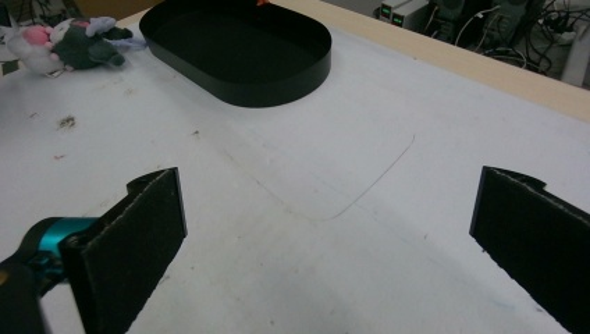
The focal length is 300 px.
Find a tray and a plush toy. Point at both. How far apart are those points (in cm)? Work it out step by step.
Tray: at (248, 49), depth ≈ 39.2 cm
Plush toy: at (29, 45), depth ≈ 36.6 cm
Offset across the image ≈ 26.2 cm
Depth offset = 39.2 − 36.6 = 2.6 cm
Total distance = √(offset across the image² + depth offset²) = √(26.2² + 2.6²) = 26.3 cm
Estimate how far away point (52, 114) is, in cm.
34.3
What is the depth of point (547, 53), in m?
1.349
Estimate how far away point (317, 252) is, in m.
0.211
